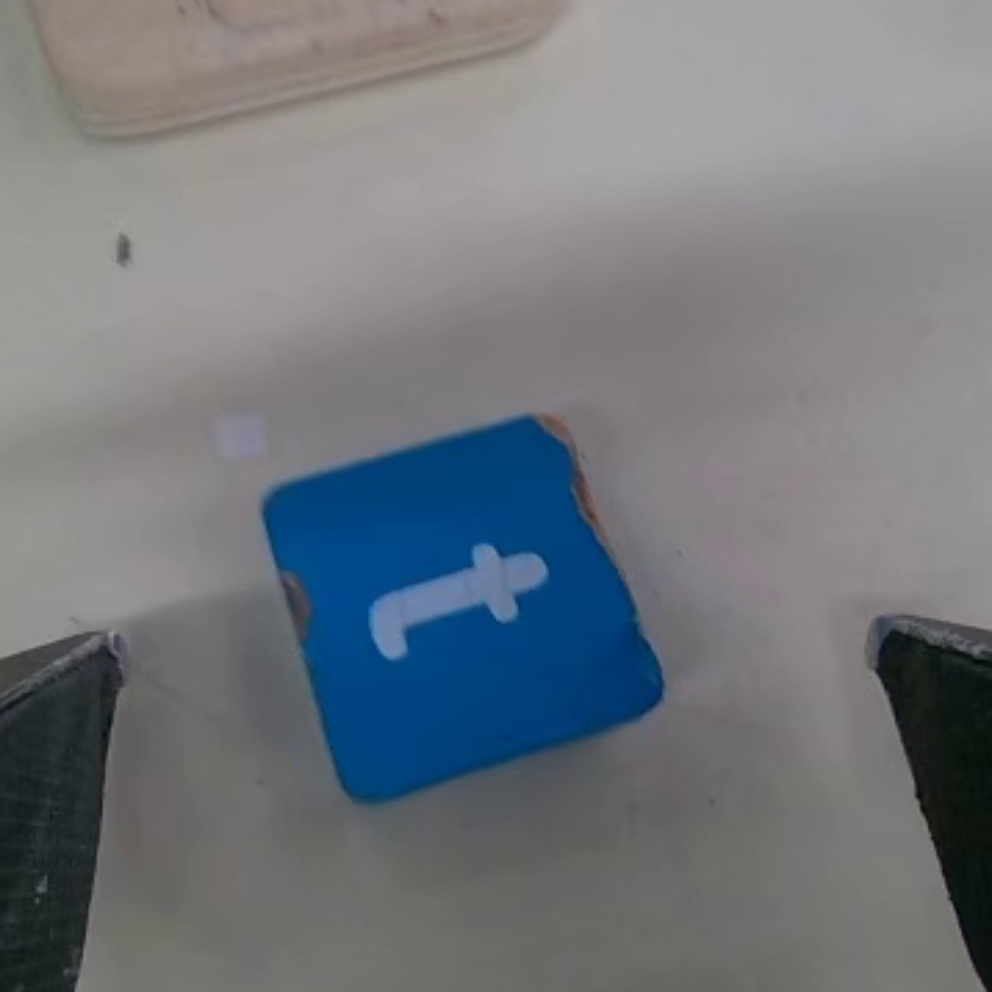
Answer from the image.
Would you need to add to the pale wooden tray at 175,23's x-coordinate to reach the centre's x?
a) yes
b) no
a
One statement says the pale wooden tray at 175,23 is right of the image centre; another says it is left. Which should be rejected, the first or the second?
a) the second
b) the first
b
